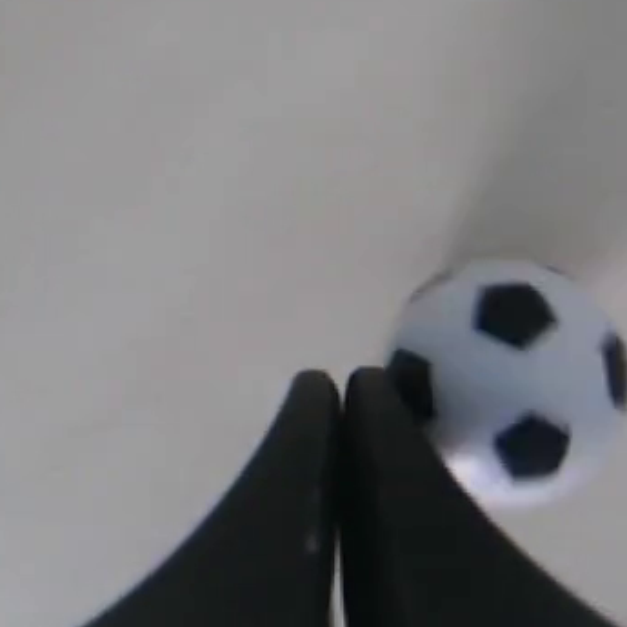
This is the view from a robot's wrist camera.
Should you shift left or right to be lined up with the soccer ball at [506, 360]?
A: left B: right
B
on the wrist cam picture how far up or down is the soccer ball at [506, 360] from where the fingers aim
up by 0.4 inches
